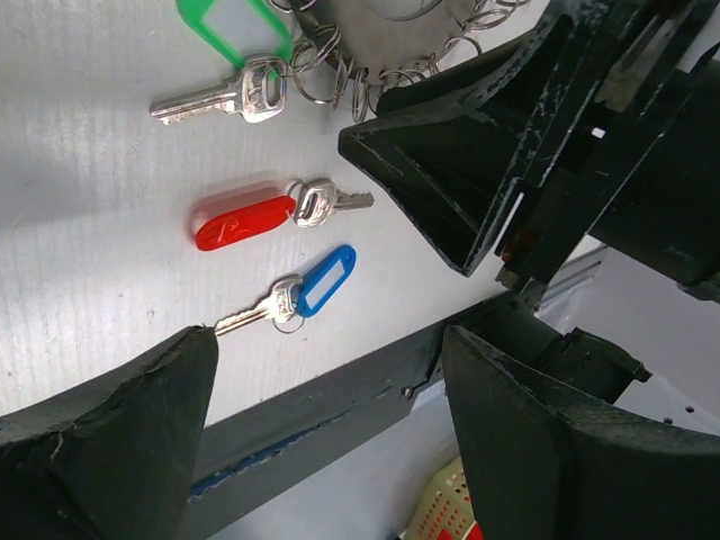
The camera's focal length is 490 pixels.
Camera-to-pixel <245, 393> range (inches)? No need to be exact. 11 inches
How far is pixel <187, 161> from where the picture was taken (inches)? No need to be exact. 7 inches
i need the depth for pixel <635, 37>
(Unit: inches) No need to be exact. 4 inches
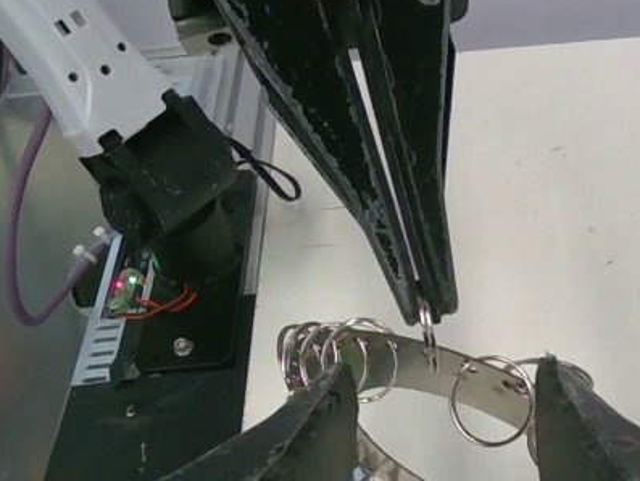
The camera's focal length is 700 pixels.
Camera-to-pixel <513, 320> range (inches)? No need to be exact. 19 inches
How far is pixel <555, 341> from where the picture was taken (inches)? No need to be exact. 18 inches
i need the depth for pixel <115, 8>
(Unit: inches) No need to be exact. 31 inches
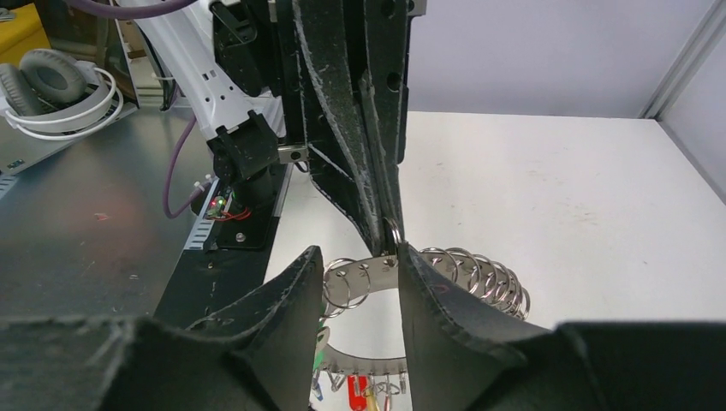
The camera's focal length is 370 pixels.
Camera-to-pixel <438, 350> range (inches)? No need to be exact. 3 inches
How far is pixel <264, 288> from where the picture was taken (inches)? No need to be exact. 4 inches
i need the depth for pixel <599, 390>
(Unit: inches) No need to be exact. 1 inch
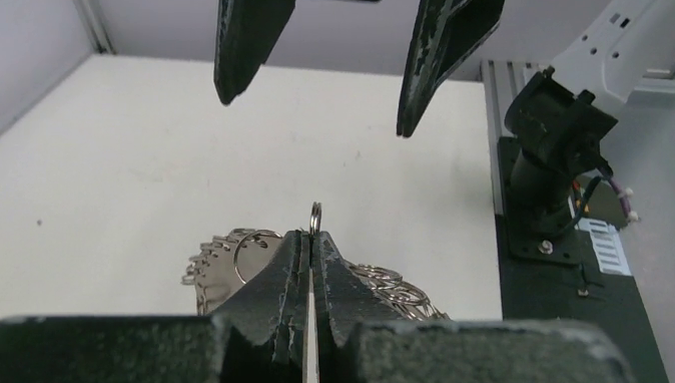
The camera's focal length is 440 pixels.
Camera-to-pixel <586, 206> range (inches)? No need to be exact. 18 inches
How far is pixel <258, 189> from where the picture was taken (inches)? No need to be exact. 21 inches
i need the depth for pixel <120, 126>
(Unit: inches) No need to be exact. 24 inches
